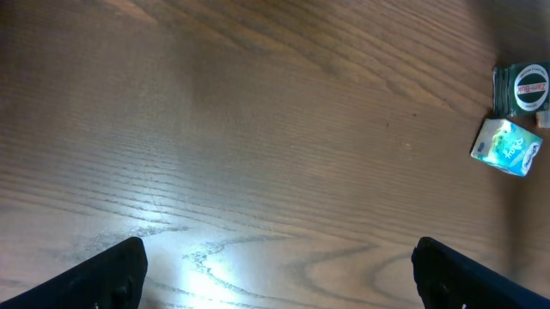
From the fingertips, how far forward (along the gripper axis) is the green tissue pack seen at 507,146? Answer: 24.7 centimetres
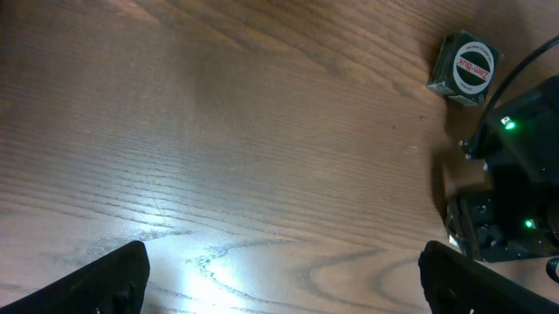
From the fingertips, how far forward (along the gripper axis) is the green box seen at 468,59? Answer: 25.3 centimetres
